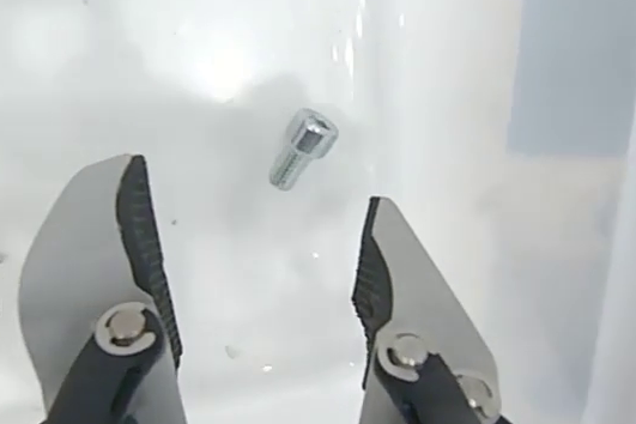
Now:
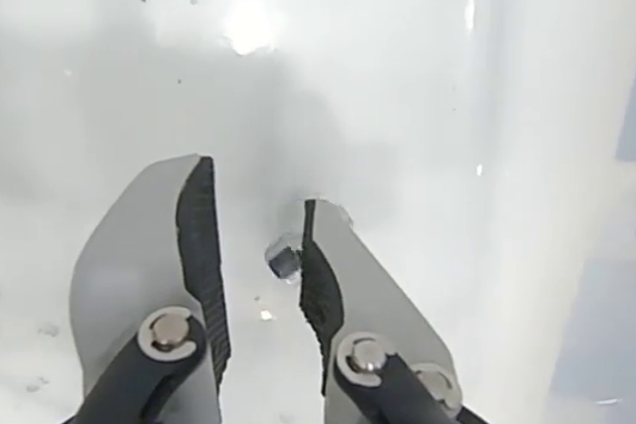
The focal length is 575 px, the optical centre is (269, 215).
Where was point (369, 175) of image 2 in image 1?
[290, 89]
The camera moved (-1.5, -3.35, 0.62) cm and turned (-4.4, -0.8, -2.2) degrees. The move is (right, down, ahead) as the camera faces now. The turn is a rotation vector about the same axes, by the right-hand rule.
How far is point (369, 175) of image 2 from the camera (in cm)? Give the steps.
Same point in image 1: (290, 89)
Lens distortion: small
Without the rotation = (290, 89) rotated by (4.4, 0.8, 2.2) degrees = (304, 43)
Disparity in y = 43 - 175 = -132 px
Pixels from centre = 43 - 215 = -172 px
Depth = (focal length * move down - pixels from centre * move ahead) / disparity = (575 * (-3.35) - (-172) * 0.62) / (-132) = (-1926.25 - (-106.64)) / (-132) = -1819.61 / (-132) = 13.8 cm
